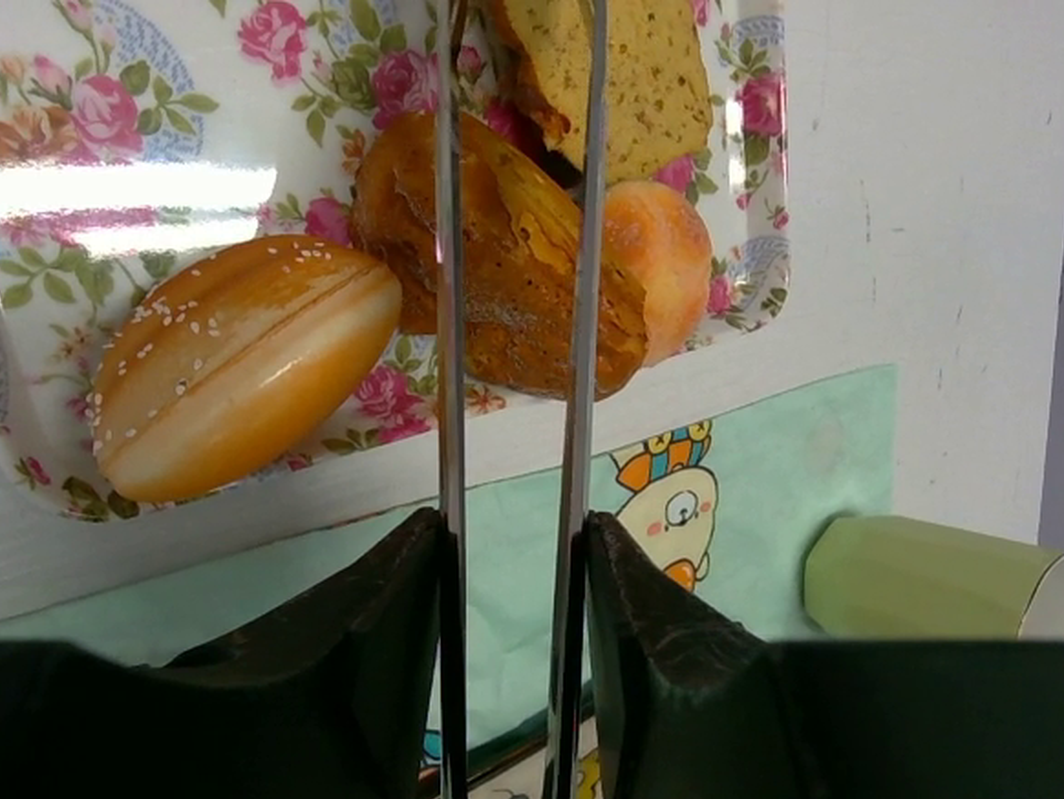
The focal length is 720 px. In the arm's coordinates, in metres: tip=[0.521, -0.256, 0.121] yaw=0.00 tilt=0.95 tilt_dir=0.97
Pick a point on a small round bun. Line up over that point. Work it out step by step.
Small round bun: pixel (655, 266)
Spot straight below the gripper: (335, 464)
Offset right in the image: about 0.095 m
Offset up in the image: about 0.062 m
Image right, in the arm's axes = (cos(yaw), sin(yaw)) = (cos(0.00), sin(0.00)) = (1.000, 0.000)
Image up, in the arm's axes = (-sin(yaw), cos(yaw)) = (0.000, 1.000)
Move = offset right * image right + offset up * image up = 0.095 * (1.000, 0.000) + 0.062 * (0.000, 1.000) = (0.095, 0.062) m
New position = tip + move = (0.521, -0.256) + (0.095, 0.062) = (0.616, -0.194) m
Length of the move = sqrt(0.095^2 + 0.062^2) = 0.113 m
Lined up before the move (within 0.02 m)? 0.113 >= 0.02, so no
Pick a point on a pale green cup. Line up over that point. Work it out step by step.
Pale green cup: pixel (938, 576)
Spot straight below the gripper: (335, 464)
Offset right in the image: about 0.258 m
Offset up in the image: about -0.071 m
Image right, in the arm's axes = (cos(yaw), sin(yaw)) = (cos(0.00), sin(0.00)) = (1.000, 0.000)
Image up, in the arm's axes = (-sin(yaw), cos(yaw)) = (0.000, 1.000)
Move = offset right * image right + offset up * image up = 0.258 * (1.000, 0.000) + (-0.071) * (0.000, 1.000) = (0.258, -0.071) m
New position = tip + move = (0.521, -0.256) + (0.258, -0.071) = (0.779, -0.327) m
Length of the move = sqrt(0.258^2 + (-0.071)^2) = 0.268 m
Lined up before the move (within 0.02 m)? 0.268 >= 0.02, so no
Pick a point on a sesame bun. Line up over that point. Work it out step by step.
Sesame bun: pixel (244, 366)
Spot straight below the gripper: (335, 464)
Offset right in the image: about -0.040 m
Offset up in the image: about 0.033 m
Image right, in the arm's axes = (cos(yaw), sin(yaw)) = (cos(0.00), sin(0.00)) = (1.000, 0.000)
Image up, in the arm's axes = (-sin(yaw), cos(yaw)) = (0.000, 1.000)
Move = offset right * image right + offset up * image up = -0.040 * (1.000, 0.000) + 0.033 * (0.000, 1.000) = (-0.040, 0.033) m
New position = tip + move = (0.521, -0.256) + (-0.040, 0.033) = (0.481, -0.223) m
Length of the move = sqrt((-0.040)^2 + 0.033^2) = 0.052 m
Lined up before the move (within 0.02 m)? 0.052 >= 0.02, so no
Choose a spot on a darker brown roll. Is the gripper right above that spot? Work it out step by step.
Darker brown roll: pixel (500, 256)
Spot straight below the gripper: (335, 464)
Offset right in the image: about 0.028 m
Offset up in the image: about 0.060 m
Image right, in the arm's axes = (cos(yaw), sin(yaw)) = (cos(0.00), sin(0.00)) = (1.000, 0.000)
Image up, in the arm's axes = (-sin(yaw), cos(yaw)) = (0.000, 1.000)
Move = offset right * image right + offset up * image up = 0.028 * (1.000, 0.000) + 0.060 * (0.000, 1.000) = (0.028, 0.060) m
New position = tip + move = (0.521, -0.256) + (0.028, 0.060) = (0.549, -0.196) m
Length of the move = sqrt(0.028^2 + 0.060^2) = 0.066 m
Lined up (within 0.02 m)? 0.066 >= 0.02, so no
